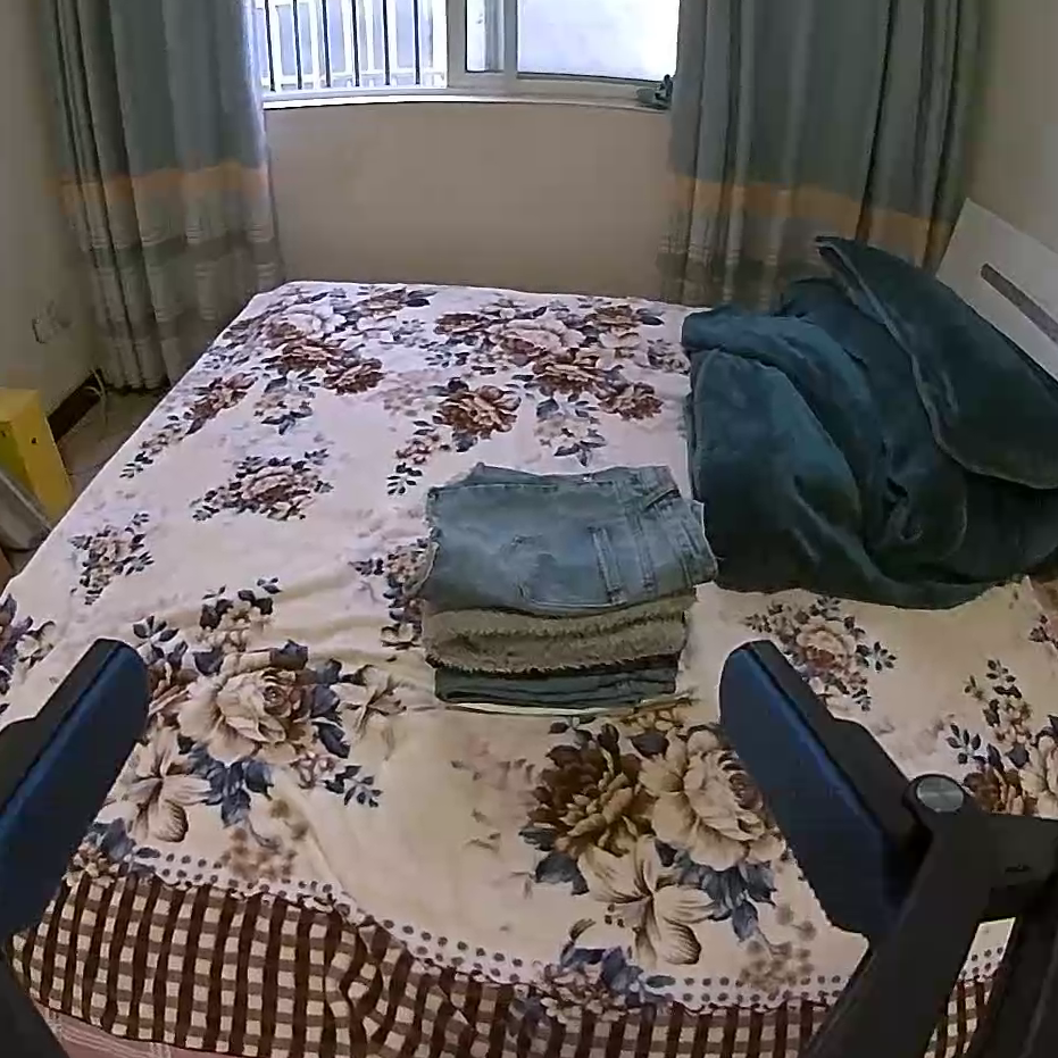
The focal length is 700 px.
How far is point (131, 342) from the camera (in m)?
2.521
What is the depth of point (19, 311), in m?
2.158
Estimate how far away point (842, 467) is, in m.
1.024
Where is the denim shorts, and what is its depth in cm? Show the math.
Location: (610, 539)
Endpoints: (433, 539), (705, 542)
Size in the image = √((705 - 433)² + (542 - 539)²) = 272 px
Real size ≈ 32.6 cm
Distance from the camera = focal length × real size / size in the image = 700 × 32.6 / 272 = 83.9 cm
